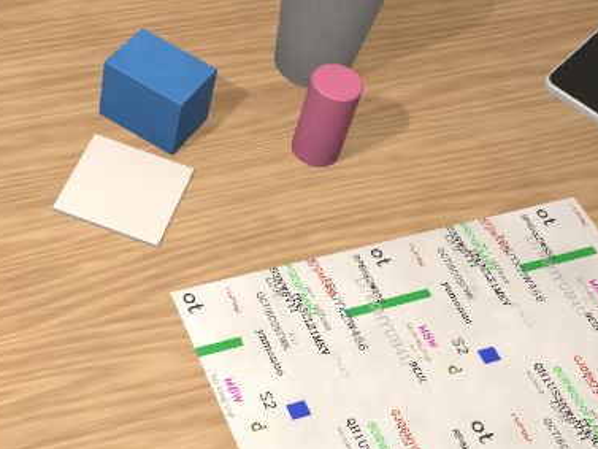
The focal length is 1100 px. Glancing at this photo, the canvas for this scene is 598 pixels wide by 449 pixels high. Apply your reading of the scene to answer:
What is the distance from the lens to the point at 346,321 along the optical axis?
66.0 centimetres

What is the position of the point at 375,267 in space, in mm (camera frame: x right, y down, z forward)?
(47, 27, 691)

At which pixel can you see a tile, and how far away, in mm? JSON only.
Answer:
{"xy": [124, 191], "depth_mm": 683}

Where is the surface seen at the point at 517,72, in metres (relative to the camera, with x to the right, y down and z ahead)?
(0.164, -0.114, 0.842)

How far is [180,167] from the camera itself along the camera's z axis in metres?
0.705

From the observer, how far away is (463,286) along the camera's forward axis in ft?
2.286

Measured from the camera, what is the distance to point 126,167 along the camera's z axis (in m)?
0.696

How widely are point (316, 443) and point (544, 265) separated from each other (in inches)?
8.36

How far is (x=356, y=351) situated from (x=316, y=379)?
0.033 meters

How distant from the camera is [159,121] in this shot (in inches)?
27.48

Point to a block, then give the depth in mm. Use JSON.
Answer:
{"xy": [156, 91], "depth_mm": 682}

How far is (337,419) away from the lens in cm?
61.5

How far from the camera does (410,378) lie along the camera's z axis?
64.4 centimetres

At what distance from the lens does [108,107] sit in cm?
71.4
